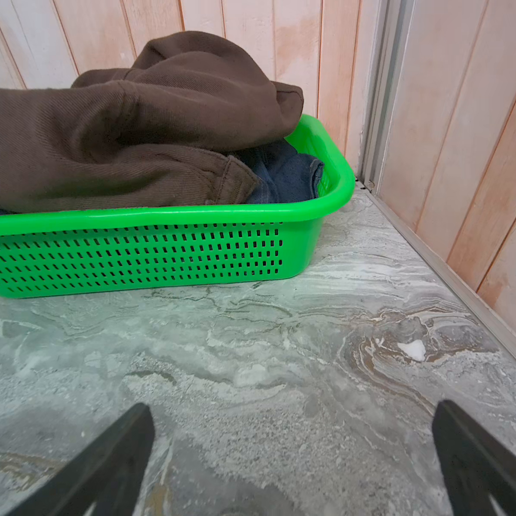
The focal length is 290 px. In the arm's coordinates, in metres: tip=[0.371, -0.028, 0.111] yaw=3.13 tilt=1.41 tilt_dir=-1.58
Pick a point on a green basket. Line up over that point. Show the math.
Green basket: at (31, 255)
Where the gripper would land: below the image
Error right in the image ~ -0.206 m
Error up in the image ~ 0.143 m
Image right, in the arm's axes = (cos(yaw), sin(yaw)) = (cos(3.13), sin(3.13)) = (-1.000, 0.012)
Image up, in the arm's axes = (-sin(yaw), cos(yaw)) = (-0.012, -1.000)
Move = error right * image right + error up * image up = -0.206 * (-1.000, 0.012) + 0.143 * (-0.012, -1.000) = (0.204, -0.145) m
Target = tip + move = (0.371, -0.028) + (0.204, -0.145) = (0.575, -0.173) m
Length of the move = sqrt(0.204**2 + (-0.145)**2) = 0.250 m
Already lined up (within 0.02 m)? 0.250 >= 0.02, so no
